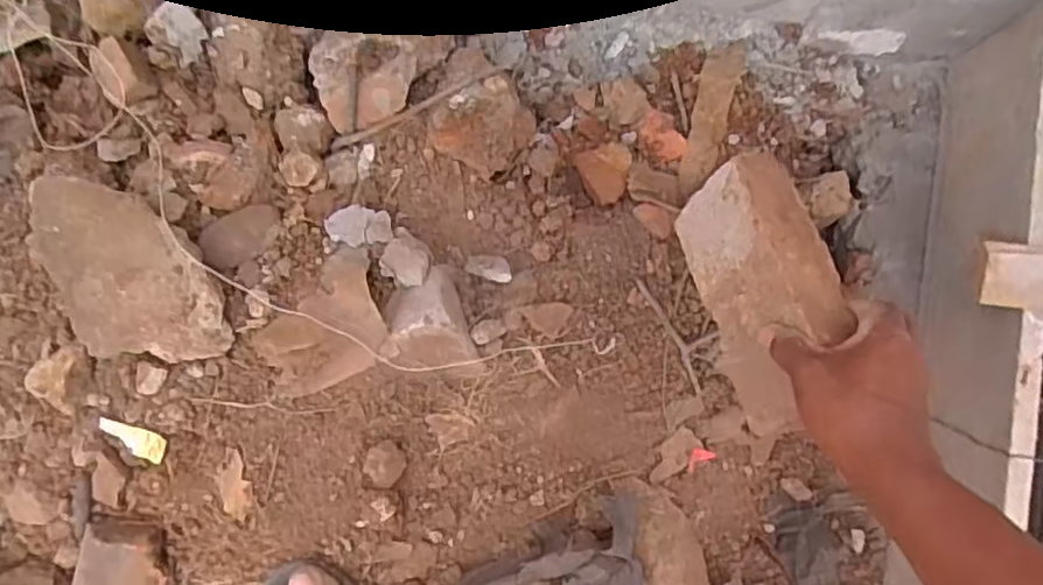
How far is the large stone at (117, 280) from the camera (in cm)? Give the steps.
Edge pixels: (38, 176), (203, 359)
Physical span ~ 18.4 cm
Span in the image = sqrt((203 - 38)**2 + (359 - 176)**2) = 246 px
Focal length ~ 720 px
Depth = focal length * physical span / span in the image = 720 * 18.4 / 246 = 53.9 cm
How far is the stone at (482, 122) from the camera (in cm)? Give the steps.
Edge pixels: (445, 67), (532, 141)
Physical span ~ 9.9 cm
Span in the image = sqrt((532 - 445)**2 + (141 - 67)**2) = 114 px
Depth = focal length * physical span / span in the image = 720 * 9.9 / 114 = 62.5 cm
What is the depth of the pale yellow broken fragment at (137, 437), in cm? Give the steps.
Edge pixels: (98, 426), (166, 452)
Physical span ~ 5.6 cm
Span in the image = sqrt((166 - 98)**2 + (452 - 426)**2) = 73 px
Depth = focal length * physical span / span in the image = 720 * 5.6 / 73 = 55.2 cm
